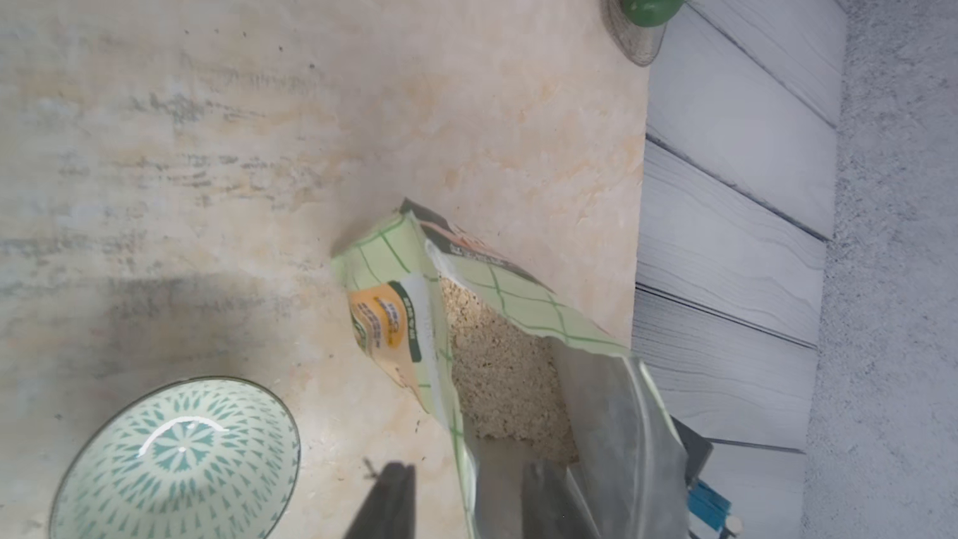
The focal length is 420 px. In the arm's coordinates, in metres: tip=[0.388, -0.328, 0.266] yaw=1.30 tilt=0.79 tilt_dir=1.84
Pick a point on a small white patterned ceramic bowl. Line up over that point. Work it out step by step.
Small white patterned ceramic bowl: at (178, 484)
Spot straight below the gripper: (209, 284)
Offset right in the picture ≈ -0.025 m
Offset up in the picture ≈ -0.114 m
Picture right, in the arm's axes = (cos(yaw), sin(yaw)) = (cos(1.30), sin(1.30)) = (0.267, 0.964)
Picture up, in the arm's axes = (-sin(yaw), cos(yaw)) = (-0.964, 0.267)
Move = offset right × picture right + offset up × picture up = -0.025 × (0.267, 0.964) + (-0.114) × (-0.964, 0.267) = (0.103, -0.055) m
New position = tip + move = (0.388, -0.328) + (0.103, -0.055) = (0.491, -0.383) m
Distance to move = √(0.103² + (-0.055)²) = 0.117 m
Lined up already (within 0.02 m)? 0.117 ≥ 0.02, so no
